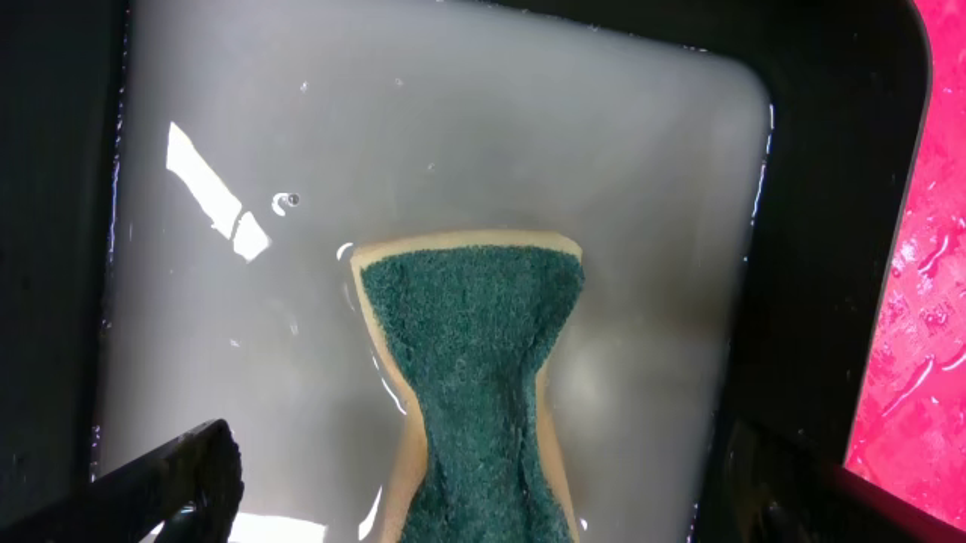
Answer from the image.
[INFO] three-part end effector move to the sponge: Left: 0.00m; up: 0.02m; forward: 0.02m
